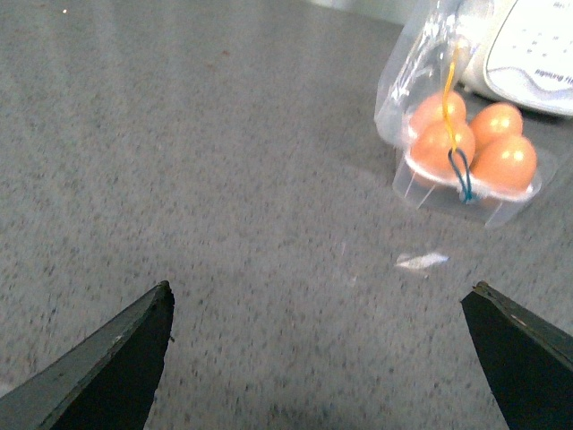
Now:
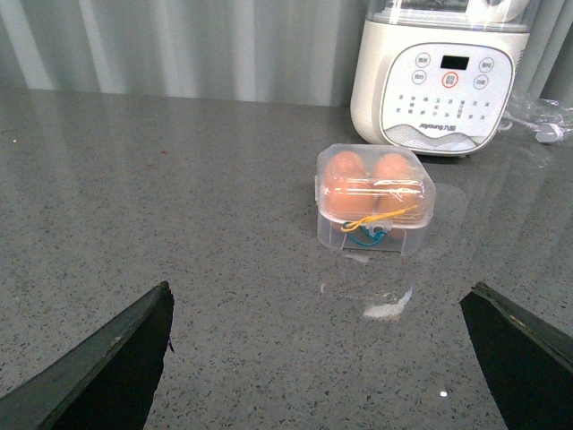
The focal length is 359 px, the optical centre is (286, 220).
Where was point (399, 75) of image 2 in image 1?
[532, 1]
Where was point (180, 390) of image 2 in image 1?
[233, 336]
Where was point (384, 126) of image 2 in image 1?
[489, 66]
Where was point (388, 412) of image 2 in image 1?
[455, 408]
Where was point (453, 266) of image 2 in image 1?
[543, 251]
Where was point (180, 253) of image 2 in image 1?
[239, 177]
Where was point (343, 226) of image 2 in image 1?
[429, 181]
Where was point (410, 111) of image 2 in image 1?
[529, 51]
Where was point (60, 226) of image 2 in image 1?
[111, 121]
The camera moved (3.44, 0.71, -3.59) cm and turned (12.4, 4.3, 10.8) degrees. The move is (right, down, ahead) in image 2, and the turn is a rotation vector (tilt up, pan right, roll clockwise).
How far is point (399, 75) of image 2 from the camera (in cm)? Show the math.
Match in image 1: (532, 1)
Lens distortion: small
Without the rotation = (532, 1) rotated by (-12.4, -4.3, -10.8) degrees = (440, 70)
Disparity in x = 440 - 399 = 41 px
Pixels from centre = 440 - 286 = 154 px
Depth = (focal length · move right - pixels from centre · move ahead) / disparity = (359 · 3.44 - 154 · (-3.59)) / 41 = (1234.96 - (-552.86)) / 41 = 1787.82 / 41 = 43.6 cm
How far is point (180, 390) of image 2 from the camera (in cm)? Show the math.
Match in image 1: (233, 336)
Lens distortion: small
Without the rotation = (233, 336) rotated by (-12.4, -4.3, -10.8) degrees = (231, 444)
Disparity in y = 444 - 390 = 54 px
Pixels from centre = 444 - 220 = 224 px
Depth = (focal length · move down - pixels from centre · move ahead) / disparity = (359 · 0.71 - 224 · (-3.59)) / 54 = (254.89 - (-804.16)) / 54 = 1059.05 / 54 = 19.6 cm
